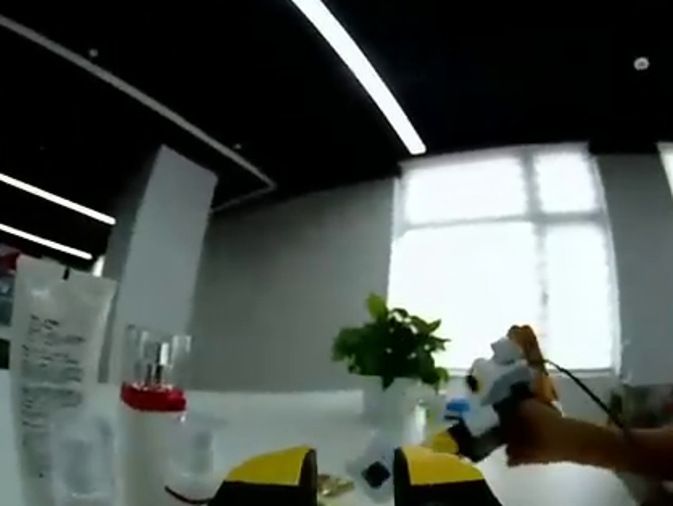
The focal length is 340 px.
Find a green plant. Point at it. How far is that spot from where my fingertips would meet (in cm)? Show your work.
Where the fingertips would meet: pixel (340, 423), depth ≈ 12.4 cm
Green plant: pixel (396, 345), depth ≈ 97.1 cm
Ahead = object depth - fingertip depth = 97.1 - 12.4 = 84.7 cm
Right of the fingertips ≈ 14.6 cm
Down from the fingertips ≈ 10.4 cm
Straight-line distance = sqrt(ahead^2 + right^2 + down^2) = sqrt(84.7^2 + 14.6^2 + 10.4^2) = 86.6 cm
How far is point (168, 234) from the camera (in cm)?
267.0
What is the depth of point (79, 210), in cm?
340.8
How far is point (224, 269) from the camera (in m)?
3.603
